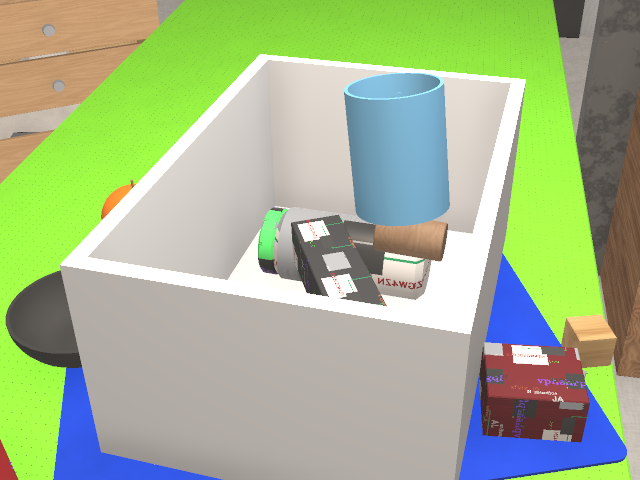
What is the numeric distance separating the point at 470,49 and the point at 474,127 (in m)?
0.559

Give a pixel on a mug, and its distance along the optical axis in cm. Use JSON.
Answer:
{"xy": [398, 148], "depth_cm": 66.4}

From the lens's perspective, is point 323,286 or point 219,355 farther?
point 323,286

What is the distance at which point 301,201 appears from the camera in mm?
905

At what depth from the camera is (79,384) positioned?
27.15 inches

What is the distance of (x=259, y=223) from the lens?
87.4 cm

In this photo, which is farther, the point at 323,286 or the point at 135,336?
the point at 323,286

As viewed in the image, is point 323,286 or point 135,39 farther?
point 135,39

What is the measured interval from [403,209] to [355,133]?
73mm

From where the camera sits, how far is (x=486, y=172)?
825mm

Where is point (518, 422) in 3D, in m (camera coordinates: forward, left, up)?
(0.625, -0.147, -0.135)

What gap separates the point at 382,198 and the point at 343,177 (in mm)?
192

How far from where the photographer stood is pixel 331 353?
0.510 meters

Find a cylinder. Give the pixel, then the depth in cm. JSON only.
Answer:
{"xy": [413, 240], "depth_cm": 70.4}

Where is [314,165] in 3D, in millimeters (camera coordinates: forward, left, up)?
(876, 6, 77)

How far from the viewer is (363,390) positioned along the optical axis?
519mm

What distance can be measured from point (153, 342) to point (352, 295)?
0.157 metres

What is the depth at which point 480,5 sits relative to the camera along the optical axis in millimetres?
1502

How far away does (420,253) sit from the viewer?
0.708m
